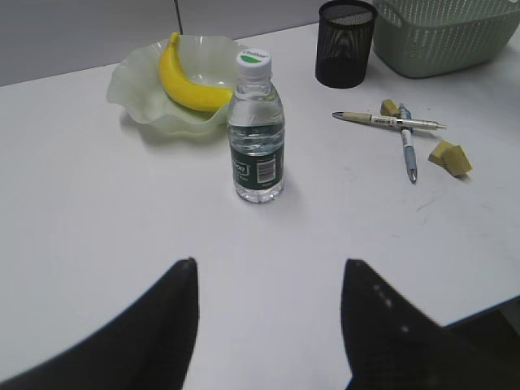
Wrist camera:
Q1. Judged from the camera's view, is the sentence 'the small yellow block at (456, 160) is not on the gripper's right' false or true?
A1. false

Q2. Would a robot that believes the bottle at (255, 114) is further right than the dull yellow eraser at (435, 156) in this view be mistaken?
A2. yes

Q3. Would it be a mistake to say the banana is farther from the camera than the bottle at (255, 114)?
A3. no

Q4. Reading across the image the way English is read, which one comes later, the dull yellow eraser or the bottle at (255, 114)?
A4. the dull yellow eraser

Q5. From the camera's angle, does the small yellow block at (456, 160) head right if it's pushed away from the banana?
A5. yes

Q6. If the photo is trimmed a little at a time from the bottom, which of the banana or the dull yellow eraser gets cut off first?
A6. the dull yellow eraser

